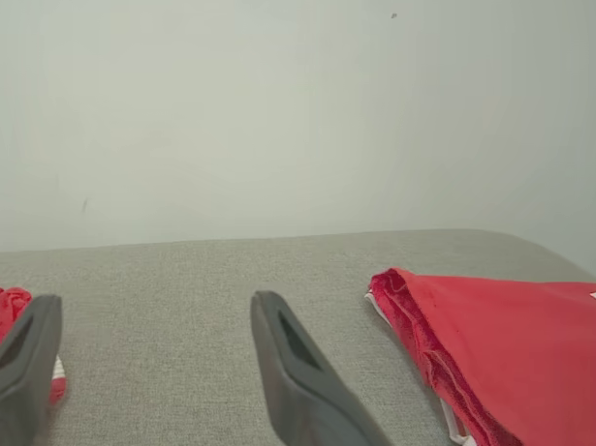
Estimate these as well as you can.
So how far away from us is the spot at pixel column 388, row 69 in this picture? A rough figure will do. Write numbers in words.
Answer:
Sixty-one centimetres.
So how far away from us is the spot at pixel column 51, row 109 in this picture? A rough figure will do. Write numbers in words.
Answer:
Fifty-four centimetres.
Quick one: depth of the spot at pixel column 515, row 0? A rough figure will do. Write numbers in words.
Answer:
Sixty-two centimetres.
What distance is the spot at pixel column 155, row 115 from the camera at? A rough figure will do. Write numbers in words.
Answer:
Fifty-seven centimetres.
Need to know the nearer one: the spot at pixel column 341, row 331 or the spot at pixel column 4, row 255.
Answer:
The spot at pixel column 341, row 331.
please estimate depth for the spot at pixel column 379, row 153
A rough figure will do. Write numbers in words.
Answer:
Sixty-four centimetres.
